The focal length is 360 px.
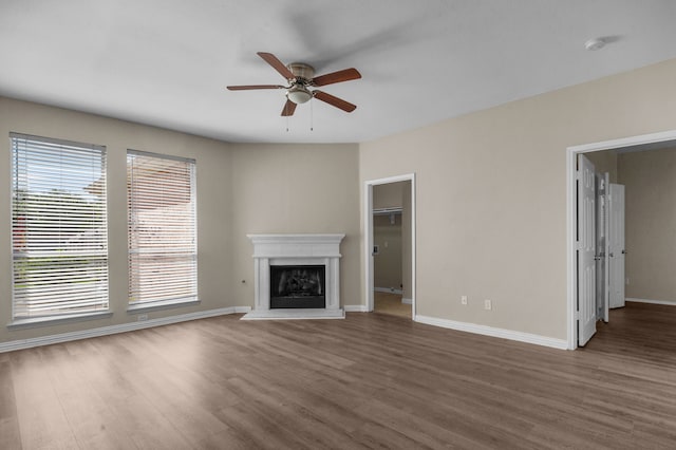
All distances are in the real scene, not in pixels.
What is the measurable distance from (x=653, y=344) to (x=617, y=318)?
141cm

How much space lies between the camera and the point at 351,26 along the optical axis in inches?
107

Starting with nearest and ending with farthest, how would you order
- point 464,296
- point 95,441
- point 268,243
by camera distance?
point 95,441 < point 464,296 < point 268,243

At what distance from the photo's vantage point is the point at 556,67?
3.40 metres

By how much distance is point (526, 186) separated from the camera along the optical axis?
4.16 metres

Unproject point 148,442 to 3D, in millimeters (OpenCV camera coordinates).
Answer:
(-1133, 1297, 2160)

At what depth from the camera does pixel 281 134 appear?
5531 mm

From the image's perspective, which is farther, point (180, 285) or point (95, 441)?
point (180, 285)

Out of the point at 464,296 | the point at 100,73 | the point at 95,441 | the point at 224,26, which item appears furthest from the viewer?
the point at 464,296

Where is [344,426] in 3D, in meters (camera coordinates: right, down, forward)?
(0.04, 1.29, 2.32)

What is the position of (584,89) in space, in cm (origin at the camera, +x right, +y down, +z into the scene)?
(255, -140, 373)

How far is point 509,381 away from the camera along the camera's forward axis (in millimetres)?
2992

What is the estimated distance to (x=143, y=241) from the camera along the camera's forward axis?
16.7 feet

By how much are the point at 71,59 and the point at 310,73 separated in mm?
2121

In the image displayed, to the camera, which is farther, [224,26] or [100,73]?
[100,73]

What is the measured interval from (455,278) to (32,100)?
5.55m

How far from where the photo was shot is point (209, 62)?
3.27m

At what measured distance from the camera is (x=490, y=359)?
3.53 meters

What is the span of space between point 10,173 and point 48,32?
215 centimetres

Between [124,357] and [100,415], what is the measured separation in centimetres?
135

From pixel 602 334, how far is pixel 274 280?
455cm

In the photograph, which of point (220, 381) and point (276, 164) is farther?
point (276, 164)

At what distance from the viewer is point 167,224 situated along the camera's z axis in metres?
5.32
